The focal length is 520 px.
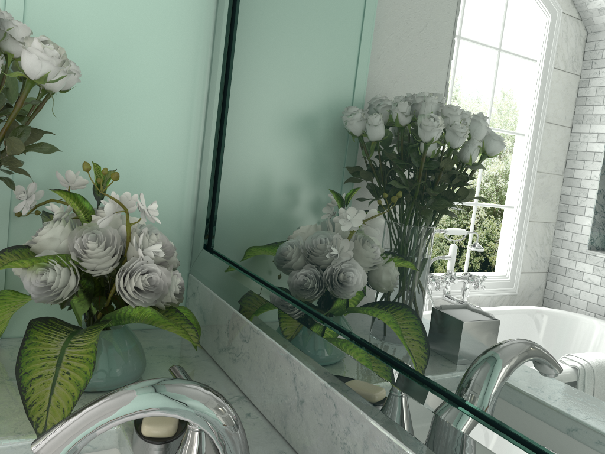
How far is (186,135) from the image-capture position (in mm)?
1205

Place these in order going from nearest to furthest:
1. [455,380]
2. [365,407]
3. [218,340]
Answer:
[455,380] < [365,407] < [218,340]

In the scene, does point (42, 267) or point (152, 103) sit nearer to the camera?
point (42, 267)

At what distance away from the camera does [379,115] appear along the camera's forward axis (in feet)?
2.23

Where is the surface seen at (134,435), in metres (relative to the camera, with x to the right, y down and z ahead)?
(-0.24, 0.33, 0.74)

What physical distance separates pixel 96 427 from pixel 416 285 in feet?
1.18

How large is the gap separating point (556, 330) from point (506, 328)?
0.05 m

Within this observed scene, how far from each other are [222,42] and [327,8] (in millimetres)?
407

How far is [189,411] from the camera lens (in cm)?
51

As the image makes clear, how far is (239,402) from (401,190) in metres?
0.52

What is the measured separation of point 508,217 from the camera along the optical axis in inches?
19.7

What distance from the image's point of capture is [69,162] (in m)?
1.09

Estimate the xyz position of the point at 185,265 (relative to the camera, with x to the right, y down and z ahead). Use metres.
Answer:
(-0.28, 0.14, 1.25)

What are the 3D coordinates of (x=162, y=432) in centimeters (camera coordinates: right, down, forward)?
(-19, 31, 72)

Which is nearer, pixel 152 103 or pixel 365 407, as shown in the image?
pixel 365 407

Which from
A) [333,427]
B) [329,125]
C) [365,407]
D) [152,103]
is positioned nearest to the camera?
[365,407]

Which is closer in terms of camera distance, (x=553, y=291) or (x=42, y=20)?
(x=553, y=291)

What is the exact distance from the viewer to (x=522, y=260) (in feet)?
1.59

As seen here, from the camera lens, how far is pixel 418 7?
0.63m

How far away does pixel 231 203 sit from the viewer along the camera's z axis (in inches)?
42.7

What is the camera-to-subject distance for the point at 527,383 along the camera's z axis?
0.47 metres

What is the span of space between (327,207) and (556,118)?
37cm

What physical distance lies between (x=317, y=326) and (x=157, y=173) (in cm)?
61
